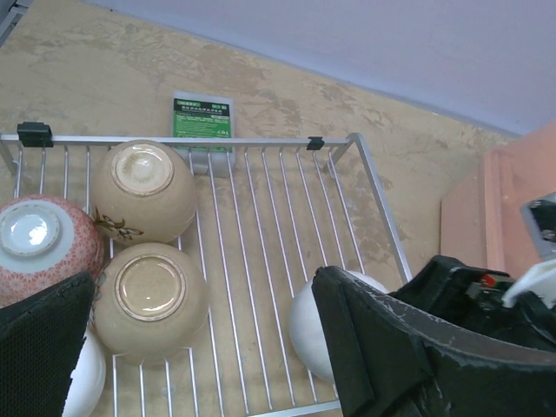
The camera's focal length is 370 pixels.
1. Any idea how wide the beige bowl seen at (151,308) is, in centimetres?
Probably around 9.4cm.
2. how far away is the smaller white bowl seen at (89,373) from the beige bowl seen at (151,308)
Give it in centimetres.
I get 6.9cm.
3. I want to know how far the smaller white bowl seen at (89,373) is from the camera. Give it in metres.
I'd say 0.294m.
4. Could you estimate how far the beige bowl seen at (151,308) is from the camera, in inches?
About 11.9in.
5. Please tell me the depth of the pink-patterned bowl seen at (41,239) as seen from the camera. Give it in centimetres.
It's roughly 31.4cm from the lens.
